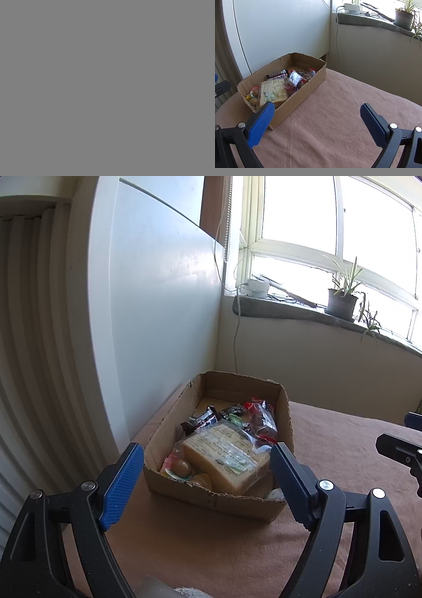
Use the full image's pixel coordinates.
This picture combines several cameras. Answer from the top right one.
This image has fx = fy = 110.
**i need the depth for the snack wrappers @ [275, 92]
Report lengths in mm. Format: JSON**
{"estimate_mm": 257}

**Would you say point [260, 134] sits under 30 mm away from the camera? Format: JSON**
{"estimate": false}

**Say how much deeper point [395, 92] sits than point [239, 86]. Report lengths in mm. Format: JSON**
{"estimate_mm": 384}

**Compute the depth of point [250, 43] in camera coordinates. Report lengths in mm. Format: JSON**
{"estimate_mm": 298}

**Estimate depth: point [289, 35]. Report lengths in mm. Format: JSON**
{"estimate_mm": 440}

